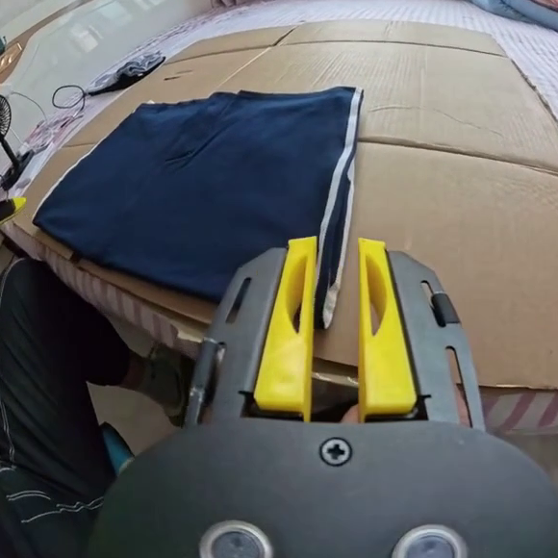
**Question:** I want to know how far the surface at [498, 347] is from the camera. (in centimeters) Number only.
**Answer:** 23.1

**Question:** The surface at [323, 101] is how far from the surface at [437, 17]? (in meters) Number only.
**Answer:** 1.350

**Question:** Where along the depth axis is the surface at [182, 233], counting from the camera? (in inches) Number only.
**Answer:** 16.2

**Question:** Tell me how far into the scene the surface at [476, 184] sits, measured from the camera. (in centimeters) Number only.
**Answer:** 32.2

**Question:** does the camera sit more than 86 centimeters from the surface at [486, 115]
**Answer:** no

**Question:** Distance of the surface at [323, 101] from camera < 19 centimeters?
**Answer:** no

